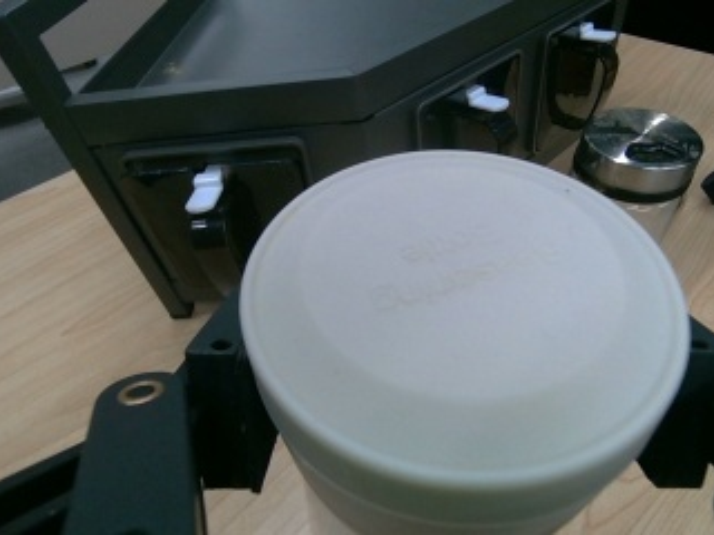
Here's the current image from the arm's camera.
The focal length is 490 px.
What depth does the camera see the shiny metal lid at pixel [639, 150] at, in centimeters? The camera is 26.7 centimeters from the shiny metal lid at pixel [639, 150].
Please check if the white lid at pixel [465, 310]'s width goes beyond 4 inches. No.
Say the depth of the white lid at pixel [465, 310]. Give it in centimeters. About 6.8 centimeters.
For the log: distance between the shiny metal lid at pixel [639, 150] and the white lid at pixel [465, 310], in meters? About 0.249 meters.
